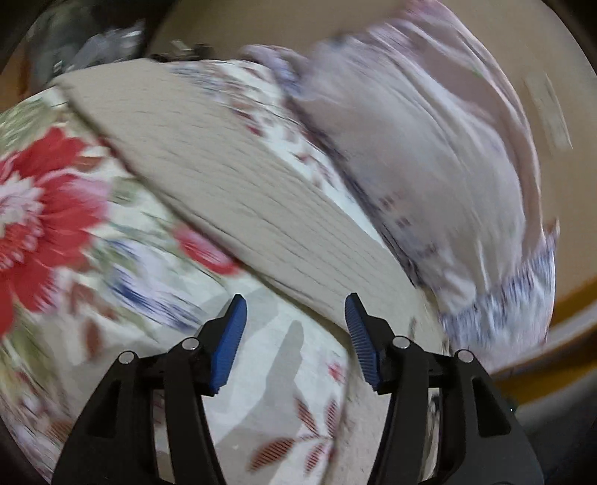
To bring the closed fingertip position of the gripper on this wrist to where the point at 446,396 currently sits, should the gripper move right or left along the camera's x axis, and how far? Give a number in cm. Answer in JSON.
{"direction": "right", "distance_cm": 5.3}

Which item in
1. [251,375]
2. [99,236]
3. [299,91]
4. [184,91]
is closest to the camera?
[99,236]

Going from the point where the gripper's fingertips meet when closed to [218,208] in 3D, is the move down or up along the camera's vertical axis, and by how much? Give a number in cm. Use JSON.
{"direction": "up", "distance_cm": 5.7}

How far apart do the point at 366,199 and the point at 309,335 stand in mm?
227

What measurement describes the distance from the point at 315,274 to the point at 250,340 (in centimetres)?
7.4

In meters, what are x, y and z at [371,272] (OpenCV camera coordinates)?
(0.083, 0.032, 0.245)

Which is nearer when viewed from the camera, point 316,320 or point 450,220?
point 316,320

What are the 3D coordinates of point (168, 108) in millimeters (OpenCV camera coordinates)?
(-94, -99, 127)

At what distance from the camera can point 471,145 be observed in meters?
0.215

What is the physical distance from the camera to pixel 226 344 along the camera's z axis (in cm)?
8.1

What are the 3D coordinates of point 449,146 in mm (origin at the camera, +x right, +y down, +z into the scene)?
(193, -123, 224)

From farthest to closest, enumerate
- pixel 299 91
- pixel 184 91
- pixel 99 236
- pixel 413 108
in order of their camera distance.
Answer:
pixel 299 91
pixel 413 108
pixel 184 91
pixel 99 236

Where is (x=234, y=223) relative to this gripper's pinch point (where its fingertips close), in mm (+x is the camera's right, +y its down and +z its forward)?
(-39, -48, 10)

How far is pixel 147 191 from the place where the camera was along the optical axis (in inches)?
4.13

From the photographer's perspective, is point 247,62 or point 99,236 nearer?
point 99,236

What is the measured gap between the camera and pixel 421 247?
312mm

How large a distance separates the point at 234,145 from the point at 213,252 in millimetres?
94

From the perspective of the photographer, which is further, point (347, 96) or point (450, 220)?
point (450, 220)

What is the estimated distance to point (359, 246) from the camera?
244 millimetres

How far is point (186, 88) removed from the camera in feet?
0.472

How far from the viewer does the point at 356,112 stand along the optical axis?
0.242 meters

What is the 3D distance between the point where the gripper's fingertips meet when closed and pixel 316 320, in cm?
4.4

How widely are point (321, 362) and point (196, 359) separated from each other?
0.359 feet

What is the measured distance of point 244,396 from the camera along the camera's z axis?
0.103 meters

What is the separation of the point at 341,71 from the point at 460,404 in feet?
1.096

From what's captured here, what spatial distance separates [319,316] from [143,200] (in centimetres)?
14.4

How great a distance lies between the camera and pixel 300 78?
27.1 cm
